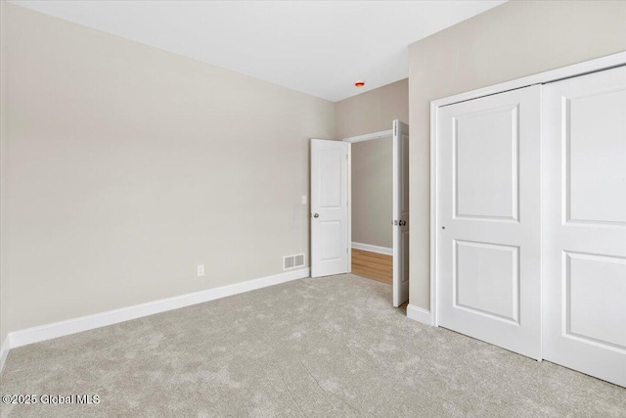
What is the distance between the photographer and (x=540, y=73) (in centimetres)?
212

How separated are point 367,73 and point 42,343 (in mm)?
4206

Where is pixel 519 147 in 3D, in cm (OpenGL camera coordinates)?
(156, 46, -221)

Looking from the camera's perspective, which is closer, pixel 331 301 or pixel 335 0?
pixel 335 0

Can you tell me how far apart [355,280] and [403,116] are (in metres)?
2.36

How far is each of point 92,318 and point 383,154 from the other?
5.63 metres

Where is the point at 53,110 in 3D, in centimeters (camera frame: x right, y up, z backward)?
(-222, 84, -251)

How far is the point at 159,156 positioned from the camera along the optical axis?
3.06 metres

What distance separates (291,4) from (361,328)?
2798 mm

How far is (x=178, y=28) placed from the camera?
2.67 m

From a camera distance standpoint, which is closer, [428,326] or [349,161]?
[428,326]

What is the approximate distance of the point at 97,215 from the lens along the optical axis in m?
2.70

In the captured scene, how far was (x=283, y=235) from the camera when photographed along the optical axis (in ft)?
13.6

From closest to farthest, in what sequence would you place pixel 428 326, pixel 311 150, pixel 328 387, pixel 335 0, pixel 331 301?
pixel 328 387 < pixel 335 0 < pixel 428 326 < pixel 331 301 < pixel 311 150

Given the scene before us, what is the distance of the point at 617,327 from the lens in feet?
6.13

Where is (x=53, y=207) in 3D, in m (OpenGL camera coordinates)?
(-2.21, 0.02, -2.50)

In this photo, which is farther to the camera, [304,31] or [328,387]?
[304,31]

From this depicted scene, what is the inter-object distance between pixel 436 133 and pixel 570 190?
3.55 feet

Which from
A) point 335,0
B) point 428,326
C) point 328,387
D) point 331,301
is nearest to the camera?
point 328,387

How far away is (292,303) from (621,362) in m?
2.61

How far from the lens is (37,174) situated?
2441 mm

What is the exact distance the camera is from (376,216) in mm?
6516

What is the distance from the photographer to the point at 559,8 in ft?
6.70
